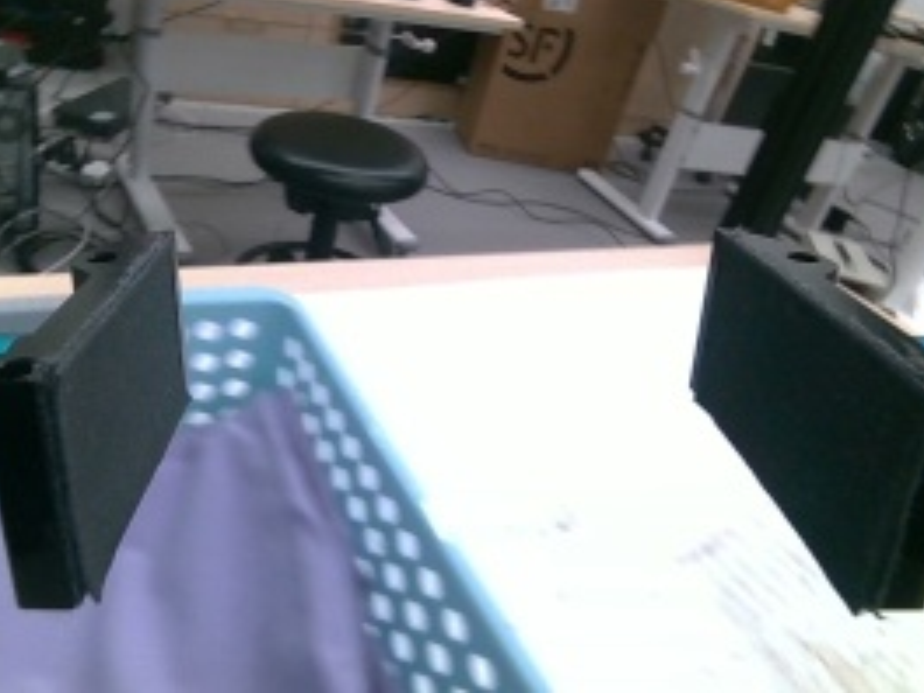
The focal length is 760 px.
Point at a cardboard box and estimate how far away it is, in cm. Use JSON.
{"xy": [547, 92], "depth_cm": 270.9}
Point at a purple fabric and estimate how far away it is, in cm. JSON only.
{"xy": [229, 614], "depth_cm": 26.5}
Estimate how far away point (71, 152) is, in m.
2.01
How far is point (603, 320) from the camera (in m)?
0.55
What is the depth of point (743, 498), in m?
0.41
